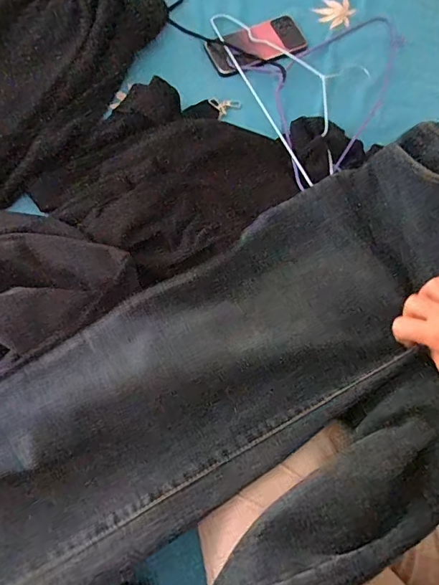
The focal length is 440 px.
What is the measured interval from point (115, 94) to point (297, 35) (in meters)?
0.32

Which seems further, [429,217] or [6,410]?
[429,217]

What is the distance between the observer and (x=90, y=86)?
0.66 metres

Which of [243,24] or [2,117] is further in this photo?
[243,24]

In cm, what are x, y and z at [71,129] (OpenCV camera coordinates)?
(-21.4, -23.6, 64.1)

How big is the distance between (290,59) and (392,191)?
30.4 centimetres

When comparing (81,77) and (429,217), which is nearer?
(429,217)

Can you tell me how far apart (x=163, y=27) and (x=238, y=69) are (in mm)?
160

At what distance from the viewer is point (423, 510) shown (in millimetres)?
409

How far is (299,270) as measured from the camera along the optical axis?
0.50m

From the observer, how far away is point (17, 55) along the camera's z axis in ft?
2.16

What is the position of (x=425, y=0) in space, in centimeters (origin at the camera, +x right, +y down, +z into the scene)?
(36.4, -51.8, 78.4)

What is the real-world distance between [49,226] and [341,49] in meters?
0.55

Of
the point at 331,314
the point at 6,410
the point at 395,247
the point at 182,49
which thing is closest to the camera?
the point at 6,410

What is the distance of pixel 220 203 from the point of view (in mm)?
558

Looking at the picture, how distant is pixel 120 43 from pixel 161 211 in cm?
32.8

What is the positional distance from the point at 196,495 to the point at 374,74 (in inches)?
26.36

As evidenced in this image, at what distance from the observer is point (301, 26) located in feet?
2.44

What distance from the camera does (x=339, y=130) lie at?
25.64 inches

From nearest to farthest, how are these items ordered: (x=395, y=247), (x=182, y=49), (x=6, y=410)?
(x=6, y=410) < (x=395, y=247) < (x=182, y=49)

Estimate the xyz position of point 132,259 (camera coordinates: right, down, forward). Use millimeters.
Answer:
(-105, -39, 533)

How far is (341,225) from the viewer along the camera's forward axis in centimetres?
53.5

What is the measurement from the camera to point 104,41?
675 millimetres
